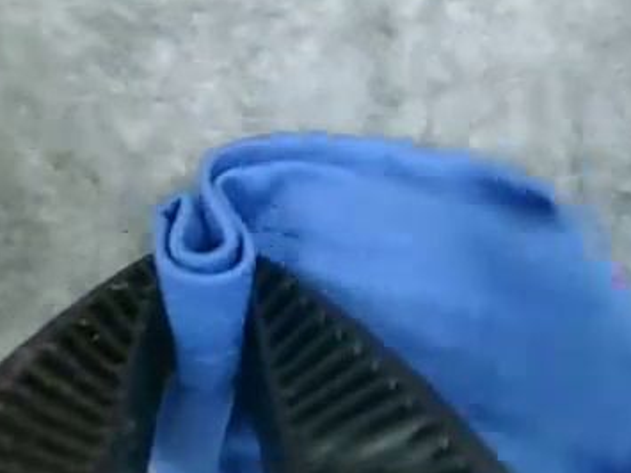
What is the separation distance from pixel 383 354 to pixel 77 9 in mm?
64

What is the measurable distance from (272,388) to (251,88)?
1.70 inches

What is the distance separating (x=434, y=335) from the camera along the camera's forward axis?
13.4cm

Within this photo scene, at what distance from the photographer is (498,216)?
127mm

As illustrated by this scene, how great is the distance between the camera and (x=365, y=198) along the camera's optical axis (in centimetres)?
12.4

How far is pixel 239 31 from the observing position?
4.44 inches

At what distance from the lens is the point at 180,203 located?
12.2cm

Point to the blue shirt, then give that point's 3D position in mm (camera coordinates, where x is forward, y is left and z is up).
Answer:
(413, 265), at (129, -15, -5)

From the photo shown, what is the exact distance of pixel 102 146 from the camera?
12.1 cm

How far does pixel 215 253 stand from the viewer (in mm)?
115

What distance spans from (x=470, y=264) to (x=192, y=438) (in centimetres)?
5.3

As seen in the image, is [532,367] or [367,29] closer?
[367,29]

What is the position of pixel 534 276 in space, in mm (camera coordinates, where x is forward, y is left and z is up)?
(131, -34, -6)

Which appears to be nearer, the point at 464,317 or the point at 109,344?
the point at 109,344

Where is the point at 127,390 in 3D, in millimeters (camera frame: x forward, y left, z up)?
(101, 23, -19)

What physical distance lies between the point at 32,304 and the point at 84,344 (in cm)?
3.4

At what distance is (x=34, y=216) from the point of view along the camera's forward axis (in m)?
0.127
